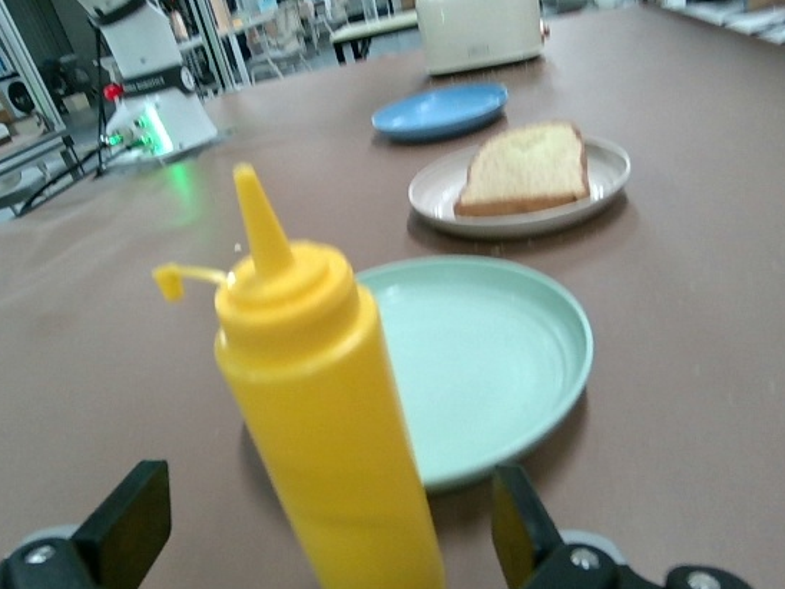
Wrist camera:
The jaws are nearer to one of the plate @ (489, 337) and the yellow mustard bottle @ (301, 351), namely the yellow mustard bottle.
